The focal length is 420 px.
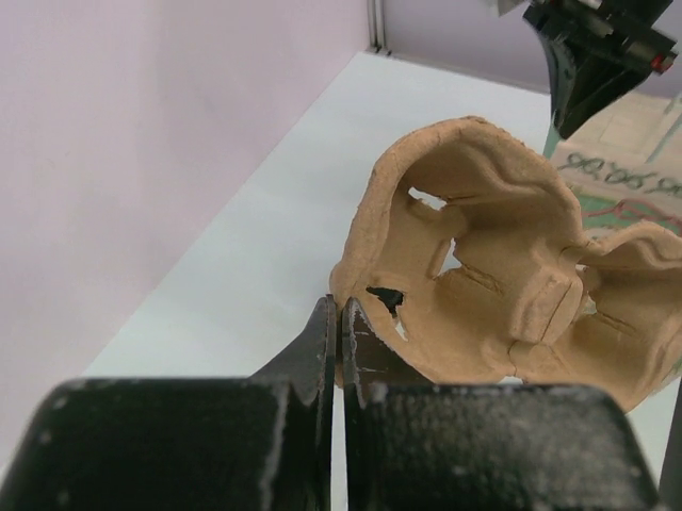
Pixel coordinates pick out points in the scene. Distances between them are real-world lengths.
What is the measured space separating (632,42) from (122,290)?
0.643 metres

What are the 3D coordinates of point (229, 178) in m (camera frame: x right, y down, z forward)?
(-0.196, -0.124, 0.709)

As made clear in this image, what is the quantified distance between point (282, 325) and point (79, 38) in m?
0.408

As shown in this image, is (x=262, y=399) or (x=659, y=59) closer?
(x=262, y=399)

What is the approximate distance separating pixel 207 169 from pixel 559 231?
594 mm

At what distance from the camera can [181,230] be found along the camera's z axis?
0.657m

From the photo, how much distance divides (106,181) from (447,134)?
1.676ft

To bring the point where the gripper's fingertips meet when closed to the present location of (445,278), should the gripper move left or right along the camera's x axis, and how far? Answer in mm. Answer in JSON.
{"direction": "right", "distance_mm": 47}

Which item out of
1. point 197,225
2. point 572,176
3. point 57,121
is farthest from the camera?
point 197,225

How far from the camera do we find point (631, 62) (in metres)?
0.304

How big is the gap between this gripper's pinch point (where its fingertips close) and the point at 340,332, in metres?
0.037

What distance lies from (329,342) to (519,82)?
934 millimetres

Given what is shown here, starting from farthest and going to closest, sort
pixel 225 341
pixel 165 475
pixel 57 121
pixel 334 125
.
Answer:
pixel 334 125
pixel 225 341
pixel 57 121
pixel 165 475

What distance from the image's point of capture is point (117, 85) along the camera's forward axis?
0.484 m

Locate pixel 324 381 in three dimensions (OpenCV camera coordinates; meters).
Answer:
(-0.004, 0.025, 0.078)

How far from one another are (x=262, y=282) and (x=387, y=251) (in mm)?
481

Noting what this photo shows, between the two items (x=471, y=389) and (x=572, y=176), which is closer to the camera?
(x=471, y=389)

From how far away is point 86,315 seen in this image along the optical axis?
1.849 ft

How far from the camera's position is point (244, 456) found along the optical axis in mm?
30

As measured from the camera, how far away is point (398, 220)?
0.167m

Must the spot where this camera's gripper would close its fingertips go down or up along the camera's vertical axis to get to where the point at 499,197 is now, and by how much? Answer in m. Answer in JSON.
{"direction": "up", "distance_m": 0.038}

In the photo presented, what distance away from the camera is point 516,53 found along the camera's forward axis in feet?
2.734

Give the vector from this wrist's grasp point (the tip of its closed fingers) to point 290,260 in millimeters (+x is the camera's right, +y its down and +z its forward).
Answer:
(-81, -3, 492)

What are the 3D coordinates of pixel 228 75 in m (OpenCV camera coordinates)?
(-0.174, -0.265, 0.624)

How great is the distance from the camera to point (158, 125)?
55.2 centimetres

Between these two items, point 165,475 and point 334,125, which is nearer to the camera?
point 165,475

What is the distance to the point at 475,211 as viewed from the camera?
170 millimetres
